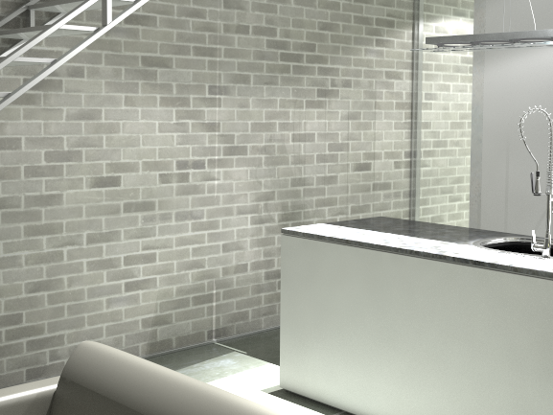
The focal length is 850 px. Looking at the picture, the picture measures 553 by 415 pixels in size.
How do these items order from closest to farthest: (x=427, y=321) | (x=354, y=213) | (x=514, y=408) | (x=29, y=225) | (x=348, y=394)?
(x=514, y=408), (x=427, y=321), (x=348, y=394), (x=29, y=225), (x=354, y=213)

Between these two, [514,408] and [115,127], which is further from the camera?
[115,127]

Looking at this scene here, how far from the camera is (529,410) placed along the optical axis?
387 centimetres

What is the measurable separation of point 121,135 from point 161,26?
0.79 meters

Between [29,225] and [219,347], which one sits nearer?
[29,225]

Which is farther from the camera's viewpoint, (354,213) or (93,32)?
(354,213)

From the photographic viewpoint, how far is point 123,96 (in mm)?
5522

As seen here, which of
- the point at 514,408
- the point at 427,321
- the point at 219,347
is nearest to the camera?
the point at 514,408

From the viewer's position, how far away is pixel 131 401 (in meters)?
3.19

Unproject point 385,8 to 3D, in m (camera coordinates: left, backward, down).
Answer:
(-0.93, -7.13, -1.70)

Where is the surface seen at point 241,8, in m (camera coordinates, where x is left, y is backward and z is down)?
(0.25, -6.10, -1.44)

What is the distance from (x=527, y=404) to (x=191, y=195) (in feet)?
9.46

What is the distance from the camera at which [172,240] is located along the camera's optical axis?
589 cm

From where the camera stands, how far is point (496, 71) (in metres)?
6.04

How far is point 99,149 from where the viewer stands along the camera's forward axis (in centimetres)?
545

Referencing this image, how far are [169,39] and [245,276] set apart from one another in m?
1.83

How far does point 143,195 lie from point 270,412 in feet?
10.3

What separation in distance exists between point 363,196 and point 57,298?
9.29ft

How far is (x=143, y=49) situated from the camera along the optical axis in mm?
5587

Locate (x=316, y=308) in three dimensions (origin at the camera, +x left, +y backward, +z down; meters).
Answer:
(-0.23, -4.88, 0.57)

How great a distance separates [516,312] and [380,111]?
3.57 metres

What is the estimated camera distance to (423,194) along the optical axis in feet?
24.5

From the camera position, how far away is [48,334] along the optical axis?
17.5 ft
